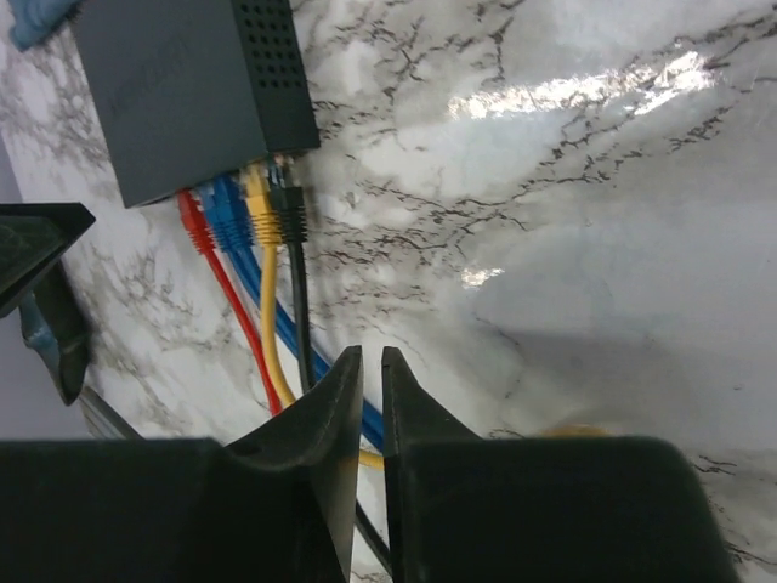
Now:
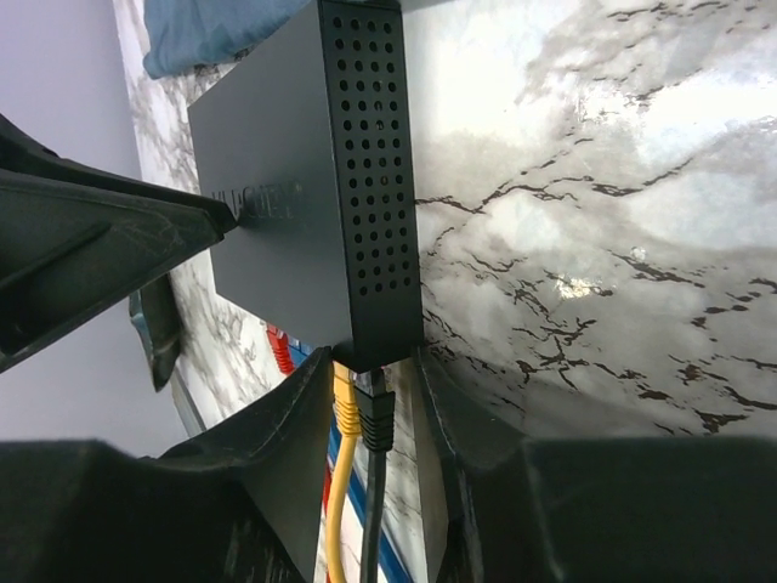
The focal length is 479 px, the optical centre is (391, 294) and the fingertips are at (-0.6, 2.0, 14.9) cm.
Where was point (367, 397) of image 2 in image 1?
[279, 189]
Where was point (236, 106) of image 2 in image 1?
out of view
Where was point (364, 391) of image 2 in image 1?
[277, 183]
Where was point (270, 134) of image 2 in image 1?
out of view
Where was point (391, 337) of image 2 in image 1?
[296, 125]
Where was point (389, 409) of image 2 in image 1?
[298, 203]
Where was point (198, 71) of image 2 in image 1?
[72, 20]
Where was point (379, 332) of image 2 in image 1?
[283, 120]
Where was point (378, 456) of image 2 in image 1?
[296, 246]
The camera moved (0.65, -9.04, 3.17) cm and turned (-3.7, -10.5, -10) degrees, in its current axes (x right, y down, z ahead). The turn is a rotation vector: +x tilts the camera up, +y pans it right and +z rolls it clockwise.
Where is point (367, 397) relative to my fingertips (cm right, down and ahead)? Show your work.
Same point in image 1: (279, 189)
Lens distortion: small
With the camera's turn undone = (279, 189) rotated by (3.7, 10.5, 10) degrees = (390, 149)
Disparity in y = 149 - 397 = -248 px
Pixels from centre = 149 - 294 = -145 px
Depth = (focal length · move down - pixels from centre · move ahead) / disparity = (479 · (-9.04) - (-145) · 3.17) / (-248) = (-4330.16 - (-459.65)) / (-248) = -3870.51 / (-248) = 15.6 cm
Right of the camera = (x - centre x) · depth / focal length = (367 - 391) · 15.6 / 479 = -0.8 cm
Down from the camera = (y - centre y) · depth / focal length = (397 - 294) · 15.6 / 479 = 3.4 cm
From the fingertips = (right, down, depth) - fingertips = (-0.8, 3.4, 15.6) - (-0.6, 2.0, 14.9) = (-0.2, 1.4, 0.7) cm
Would the fingertips close on that exact spot? maybe
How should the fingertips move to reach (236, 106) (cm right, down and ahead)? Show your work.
Same point in image 1: out of view, so can't triangulate
Depth ≈ 18.0 cm
Right of the camera = (x - centre x) · depth / focal length = (236 - 391) · 18.0 / 479 = -5.8 cm
Down from the camera = (y - centre y) · depth / focal length = (106 - 294) · 18.0 / 479 = -7.1 cm
From the fingertips = (right, down, depth) - fingertips = (-5.8, -7.1, 18.0) - (-0.6, 2.0, 14.9) = (-5.2, -9.1, 3.1) cm
Would the fingertips close on that exact spot? no
